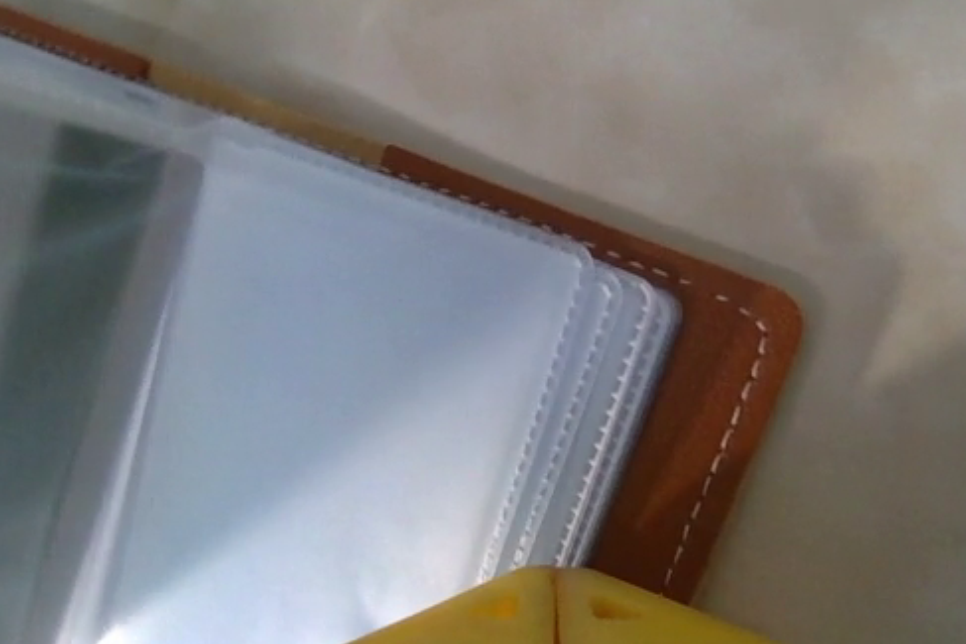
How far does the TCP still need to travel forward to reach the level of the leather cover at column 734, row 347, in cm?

1.1cm

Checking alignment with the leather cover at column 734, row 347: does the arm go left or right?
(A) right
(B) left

A

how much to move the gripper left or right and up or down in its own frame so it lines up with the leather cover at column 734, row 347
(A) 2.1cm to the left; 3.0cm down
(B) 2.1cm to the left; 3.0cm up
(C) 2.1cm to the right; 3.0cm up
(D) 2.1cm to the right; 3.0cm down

C

